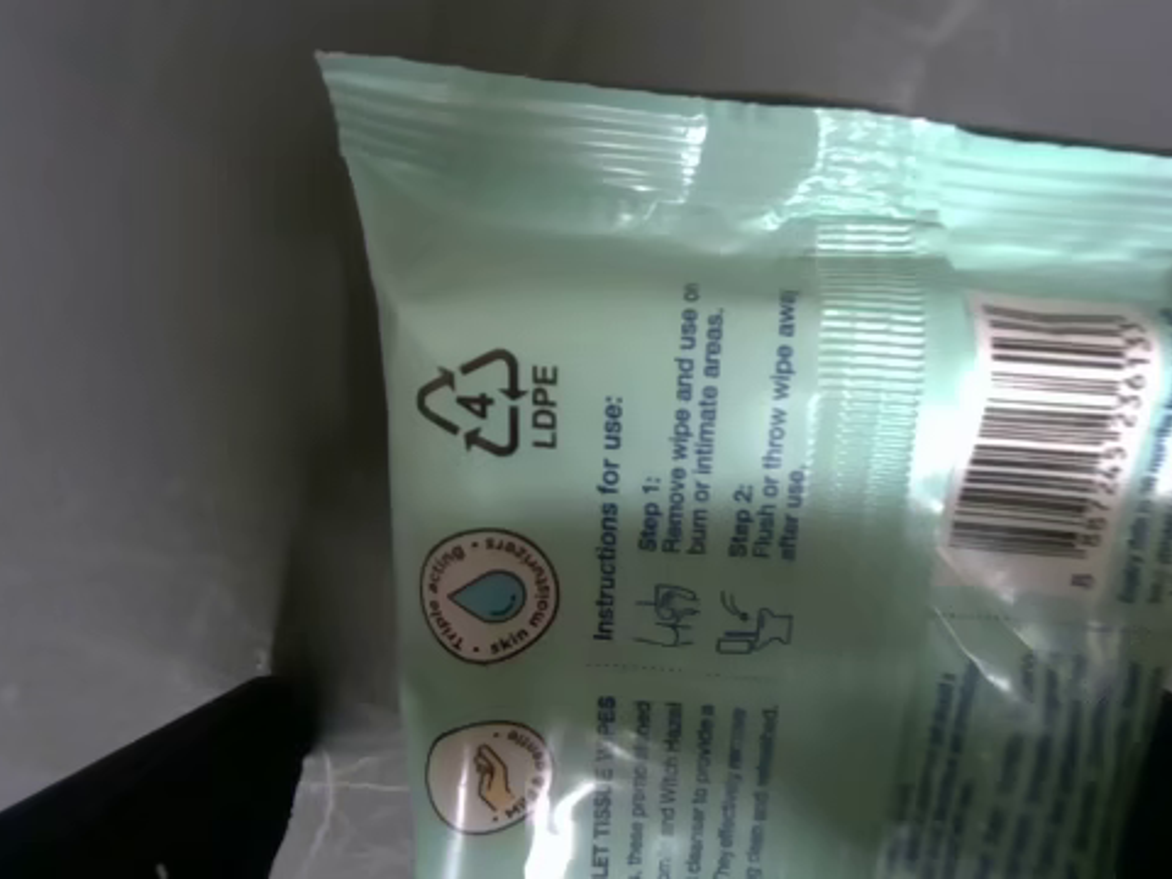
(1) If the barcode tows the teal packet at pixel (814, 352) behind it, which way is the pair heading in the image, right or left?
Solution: right
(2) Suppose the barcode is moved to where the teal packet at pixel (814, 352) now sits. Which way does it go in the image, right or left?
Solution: left
